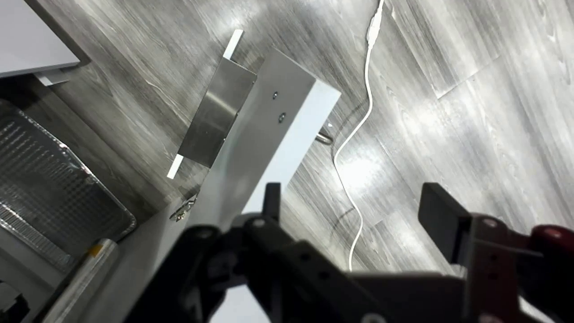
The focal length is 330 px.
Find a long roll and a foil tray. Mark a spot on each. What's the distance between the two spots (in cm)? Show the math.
Long roll: at (83, 278), depth: about 74.1 cm
Foil tray: at (40, 189), depth: about 101.9 cm
Gap in the image plane: about 35.4 cm
Depth gap = 101.9 - 74.1 = 27.8 cm
Total distance = sqrt(gap in the image plane^2 + depth gap^2) = sqrt(35.4^2 + 27.8^2) = 45.0 cm
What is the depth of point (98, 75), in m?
0.932
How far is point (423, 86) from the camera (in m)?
1.038
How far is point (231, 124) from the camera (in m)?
0.911
